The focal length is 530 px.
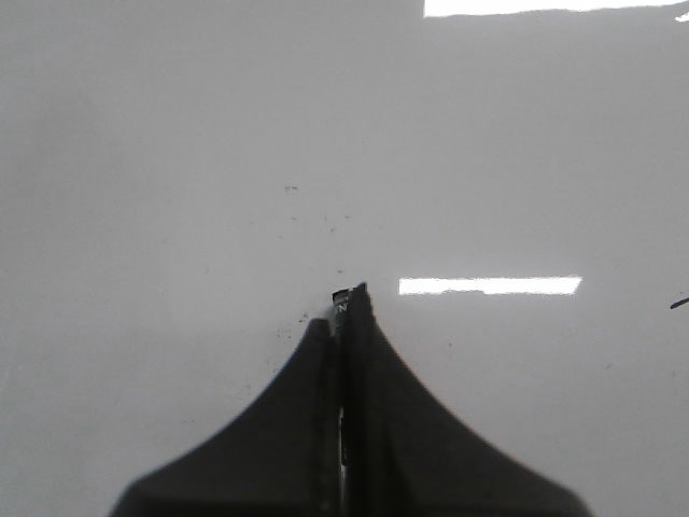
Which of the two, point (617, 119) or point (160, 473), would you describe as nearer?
point (160, 473)

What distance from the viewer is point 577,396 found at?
356 millimetres

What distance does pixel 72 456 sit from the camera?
0.366 meters

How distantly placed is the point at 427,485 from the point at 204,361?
1.094ft

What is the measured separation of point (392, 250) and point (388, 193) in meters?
0.042

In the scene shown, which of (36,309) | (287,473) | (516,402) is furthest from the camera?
(36,309)

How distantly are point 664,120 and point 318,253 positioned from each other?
0.265 metres

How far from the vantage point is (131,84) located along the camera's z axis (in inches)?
15.88

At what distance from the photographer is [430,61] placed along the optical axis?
15.53 inches

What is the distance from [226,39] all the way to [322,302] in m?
0.212

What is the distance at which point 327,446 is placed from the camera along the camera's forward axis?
73 millimetres

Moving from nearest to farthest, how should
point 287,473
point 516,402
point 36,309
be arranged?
point 287,473
point 516,402
point 36,309

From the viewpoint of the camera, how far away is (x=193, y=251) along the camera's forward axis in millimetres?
382

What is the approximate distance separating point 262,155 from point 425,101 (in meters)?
0.127

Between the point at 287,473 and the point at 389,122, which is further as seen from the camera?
the point at 389,122

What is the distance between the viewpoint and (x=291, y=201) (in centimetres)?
38.4

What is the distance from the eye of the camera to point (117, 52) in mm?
408

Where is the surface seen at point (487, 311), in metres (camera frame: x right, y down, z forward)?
(0.098, 0.053, 0.367)

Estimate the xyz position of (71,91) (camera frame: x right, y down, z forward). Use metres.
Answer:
(-0.208, -0.109, 0.405)

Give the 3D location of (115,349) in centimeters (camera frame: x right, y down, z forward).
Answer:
(-16.2, 8.1, 37.4)

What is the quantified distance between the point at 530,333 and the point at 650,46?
0.226m

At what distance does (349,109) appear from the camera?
0.392 metres

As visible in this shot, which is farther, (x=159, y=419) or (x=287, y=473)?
(x=159, y=419)
